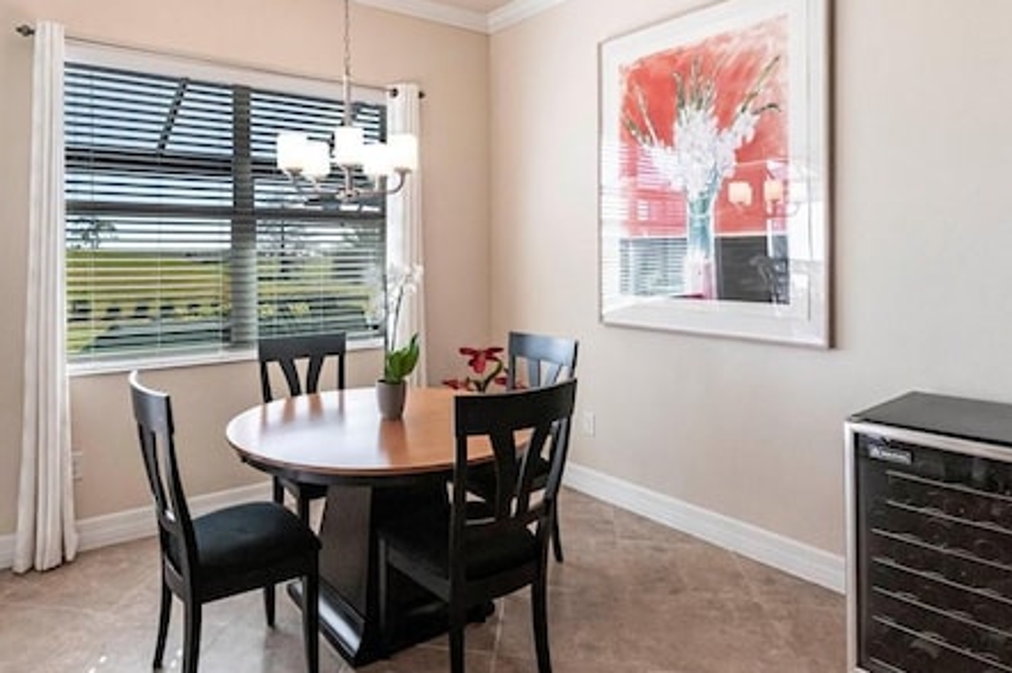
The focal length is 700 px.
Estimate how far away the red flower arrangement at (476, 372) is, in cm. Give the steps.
Edge pixels: (443, 381), (506, 381)
Actual size ~ 27.4 cm
Size in pixels = 506 - 443 = 63 px
Distance = focal length * actual size / size in pixels = 700 * 27.4 / 63 = 304.4 cm
